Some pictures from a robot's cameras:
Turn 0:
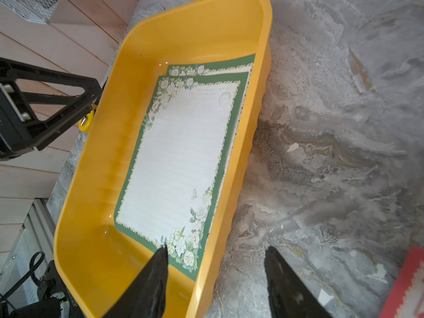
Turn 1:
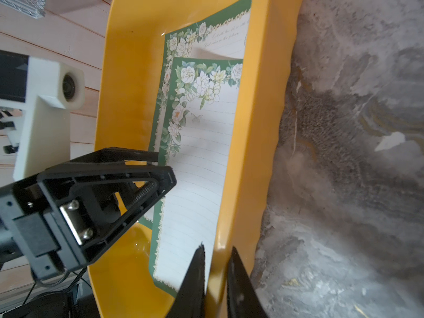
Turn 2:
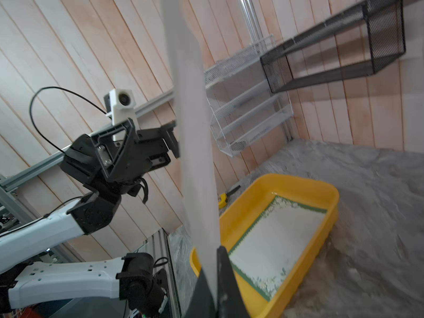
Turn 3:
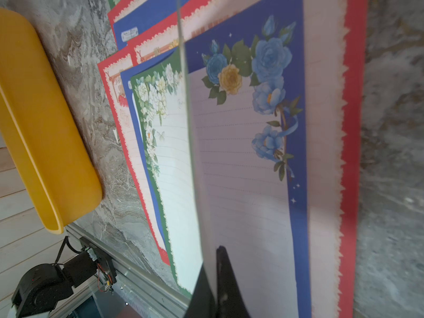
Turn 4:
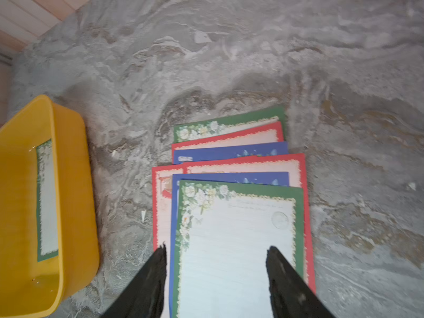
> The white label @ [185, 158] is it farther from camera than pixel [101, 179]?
Nope
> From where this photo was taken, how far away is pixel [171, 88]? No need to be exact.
Around 31 centimetres
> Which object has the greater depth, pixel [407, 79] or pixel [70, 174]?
Pixel [70, 174]
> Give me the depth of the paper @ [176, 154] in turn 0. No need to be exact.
Around 27 centimetres
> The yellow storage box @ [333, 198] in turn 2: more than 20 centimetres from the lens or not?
Yep
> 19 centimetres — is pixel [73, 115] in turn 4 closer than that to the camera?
Nope
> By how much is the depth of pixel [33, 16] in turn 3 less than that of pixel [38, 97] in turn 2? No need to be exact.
27 centimetres
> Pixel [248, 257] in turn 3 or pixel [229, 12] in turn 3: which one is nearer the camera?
Pixel [229, 12] in turn 3
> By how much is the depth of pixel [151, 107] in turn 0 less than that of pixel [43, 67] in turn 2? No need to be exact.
24 centimetres
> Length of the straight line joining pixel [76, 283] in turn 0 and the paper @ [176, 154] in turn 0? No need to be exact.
Around 18 centimetres
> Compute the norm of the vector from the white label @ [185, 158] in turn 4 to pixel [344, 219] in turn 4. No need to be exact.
Around 22 centimetres
